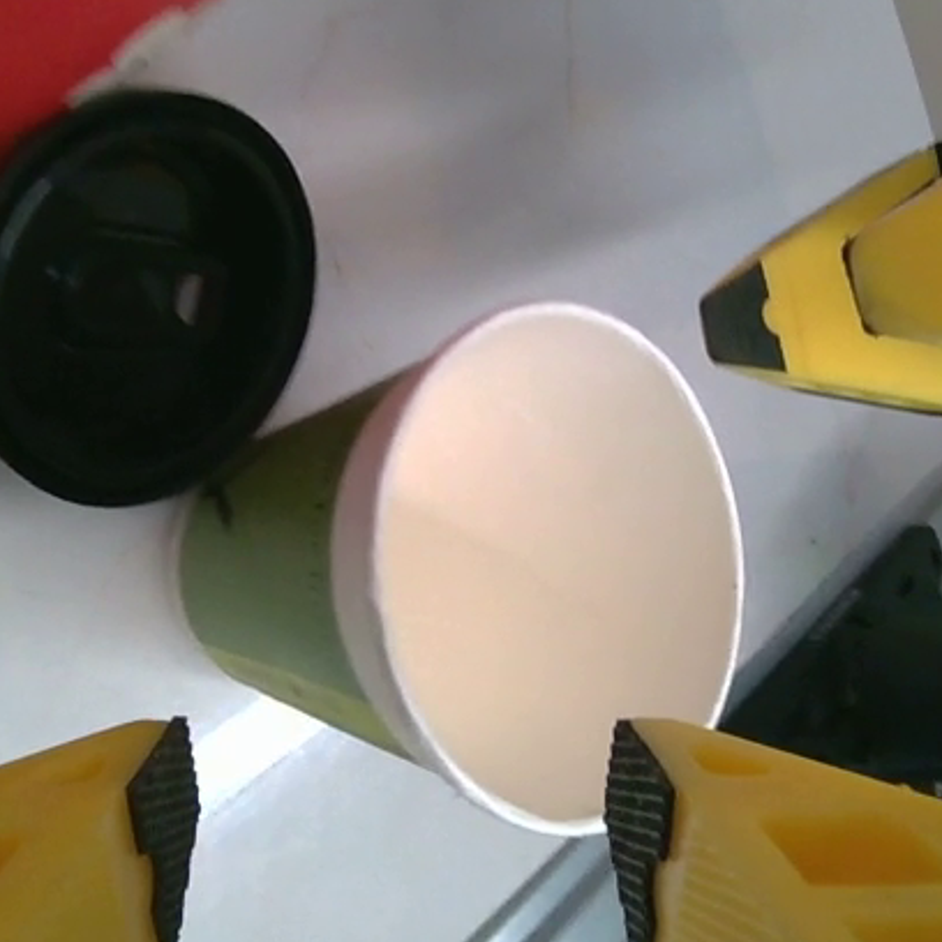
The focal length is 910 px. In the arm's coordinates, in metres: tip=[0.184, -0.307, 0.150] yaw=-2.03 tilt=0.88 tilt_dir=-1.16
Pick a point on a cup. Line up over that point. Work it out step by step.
Cup: pixel (546, 569)
Going straight down, the gripper lands at: (25, 679)
Gap right in the picture ≈ 0.084 m
Gap up in the picture ≈ 0.022 m
Picture right, in the arm's axes = (cos(yaw), sin(yaw)) = (cos(-2.03), sin(-2.03)) = (-0.443, -0.896)
Picture up, in the arm's axes = (-sin(yaw), cos(yaw)) = (0.896, -0.443)
Move = gap right · picture right + gap up · picture up = 0.084 · (-0.443, -0.896) + 0.022 · (0.896, -0.443) = (-0.018, -0.085) m
Goal = tip + move = (0.184, -0.307) + (-0.018, -0.085) = (0.166, -0.392) m
Distance to move = √((-0.018)² + (-0.085)²) = 0.087 m
Lined up before the move (within 0.02 m)? 0.087 ≥ 0.02, so no
